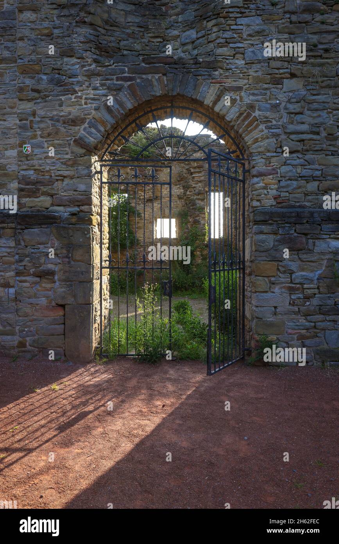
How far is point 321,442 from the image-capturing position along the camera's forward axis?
2928mm

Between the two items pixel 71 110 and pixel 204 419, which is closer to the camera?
pixel 204 419

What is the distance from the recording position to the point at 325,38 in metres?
4.90

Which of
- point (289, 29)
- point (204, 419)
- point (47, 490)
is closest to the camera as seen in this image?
point (47, 490)

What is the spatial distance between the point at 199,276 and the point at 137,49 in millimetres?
7962

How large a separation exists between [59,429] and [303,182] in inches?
171

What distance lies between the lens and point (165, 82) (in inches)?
197

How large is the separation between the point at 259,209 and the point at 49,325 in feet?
11.3

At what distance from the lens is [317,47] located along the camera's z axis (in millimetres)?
4918

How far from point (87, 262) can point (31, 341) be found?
1.43 meters

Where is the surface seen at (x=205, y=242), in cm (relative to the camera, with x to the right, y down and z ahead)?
(132, -106, 1248)

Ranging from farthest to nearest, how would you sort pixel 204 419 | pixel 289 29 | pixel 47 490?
pixel 289 29
pixel 204 419
pixel 47 490

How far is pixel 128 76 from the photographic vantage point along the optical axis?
16.5 feet

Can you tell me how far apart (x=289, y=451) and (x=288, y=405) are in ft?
3.06

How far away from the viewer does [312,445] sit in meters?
2.89

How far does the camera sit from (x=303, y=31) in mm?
4902

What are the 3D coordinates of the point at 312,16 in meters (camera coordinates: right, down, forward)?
(2.04, -3.64, 4.89)

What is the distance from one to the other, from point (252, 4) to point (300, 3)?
0.69 metres

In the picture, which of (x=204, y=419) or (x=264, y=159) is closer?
(x=204, y=419)

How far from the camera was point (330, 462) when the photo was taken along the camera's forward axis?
263cm

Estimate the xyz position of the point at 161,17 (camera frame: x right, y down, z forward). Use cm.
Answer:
(-12, -379, 512)

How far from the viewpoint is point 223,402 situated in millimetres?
3744

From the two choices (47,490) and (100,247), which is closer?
(47,490)
